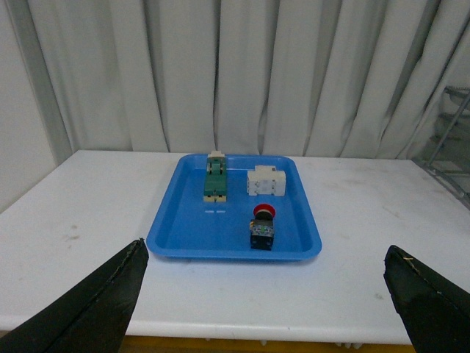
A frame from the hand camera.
Is the button located at (264,227) left or right of the robot hand?
Answer: right
Report the distance the button located at (264,227) lies ahead of the fingertips along the gripper's heading.
Answer: approx. 11.1 in
